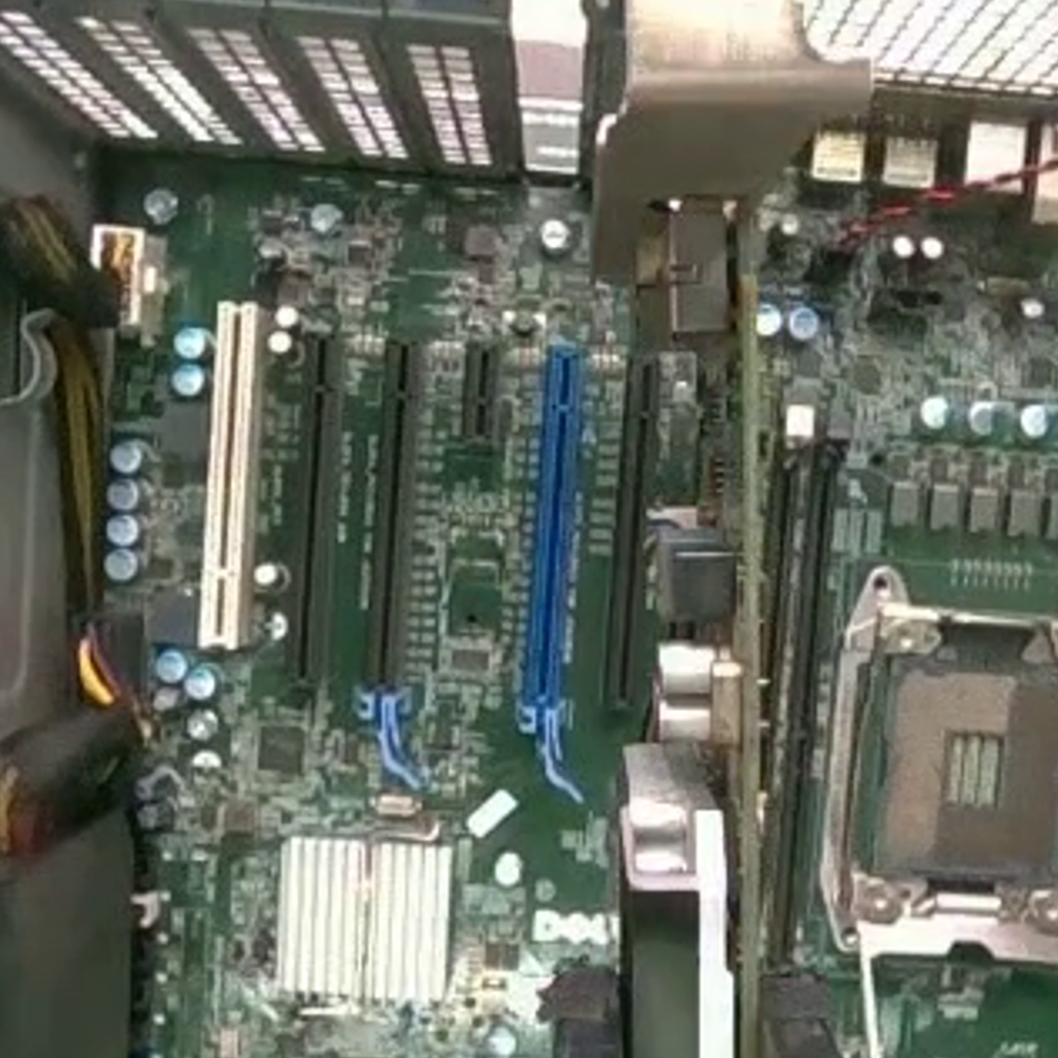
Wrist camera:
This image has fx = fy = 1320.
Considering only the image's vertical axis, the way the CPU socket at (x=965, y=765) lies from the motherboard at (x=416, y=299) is down.
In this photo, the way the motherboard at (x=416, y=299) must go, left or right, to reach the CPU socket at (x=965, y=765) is right.
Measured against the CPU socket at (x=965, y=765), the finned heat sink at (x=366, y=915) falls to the left in the image.
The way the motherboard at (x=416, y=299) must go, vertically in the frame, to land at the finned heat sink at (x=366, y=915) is down.
